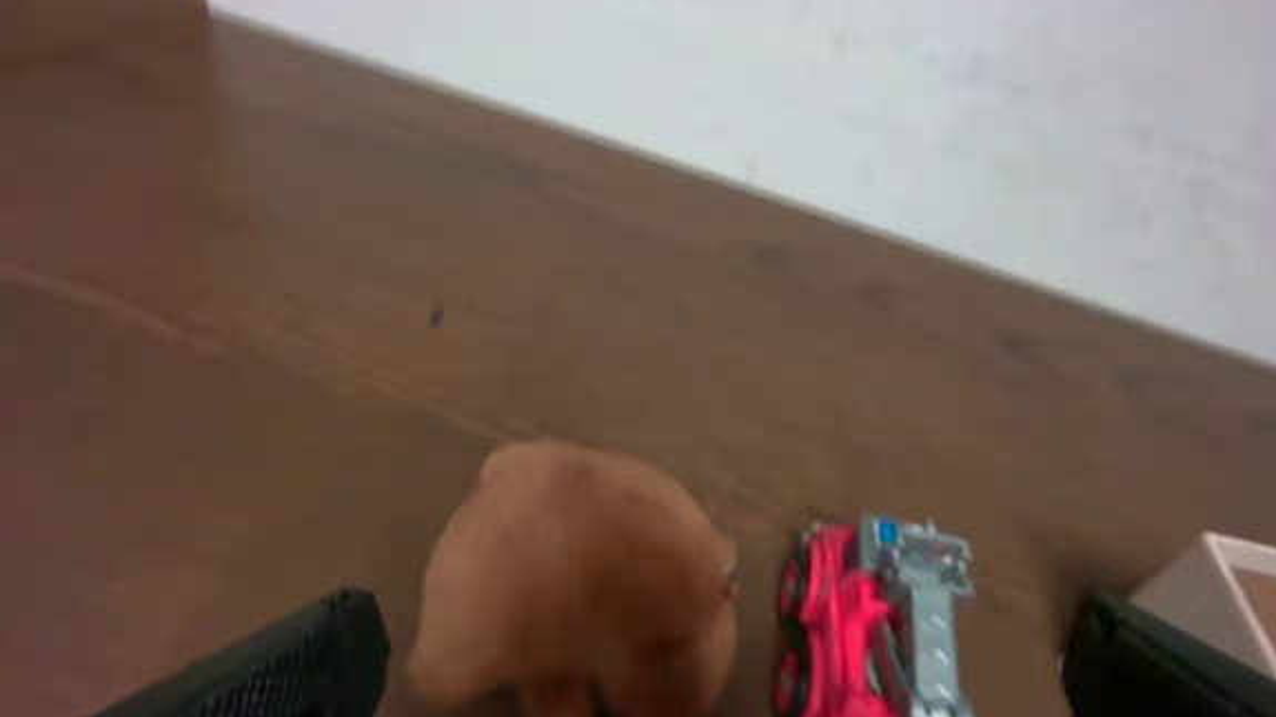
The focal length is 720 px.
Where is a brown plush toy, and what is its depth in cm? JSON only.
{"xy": [580, 576], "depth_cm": 21.7}
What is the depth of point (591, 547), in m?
0.219
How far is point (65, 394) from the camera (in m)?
0.309
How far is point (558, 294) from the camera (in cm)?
44.4
